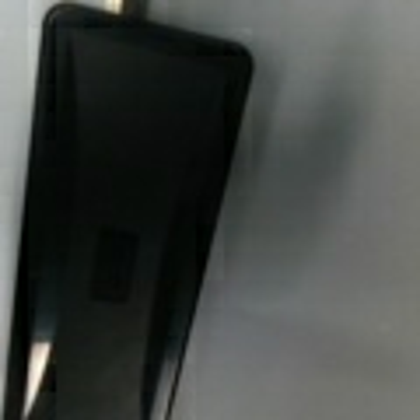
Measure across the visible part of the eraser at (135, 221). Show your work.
True span ~ 4.7 cm
Edge pixels: (27, 210), (212, 229)
Span in the image = sqrt((212 - 27)**2 + (229 - 210)**2) = 186 px
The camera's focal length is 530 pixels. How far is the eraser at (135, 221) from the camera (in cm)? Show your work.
Depth = focal length * true span / span in the image = 530 * 4.7 / 186 = 13.4 cm
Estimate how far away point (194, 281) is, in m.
0.146
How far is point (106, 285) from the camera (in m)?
0.144
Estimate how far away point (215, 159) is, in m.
0.135
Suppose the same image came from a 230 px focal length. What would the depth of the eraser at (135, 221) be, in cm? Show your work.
Depth = focal length * true span / span in the image = 230 * 4.7 / 186 = 5.8 cm
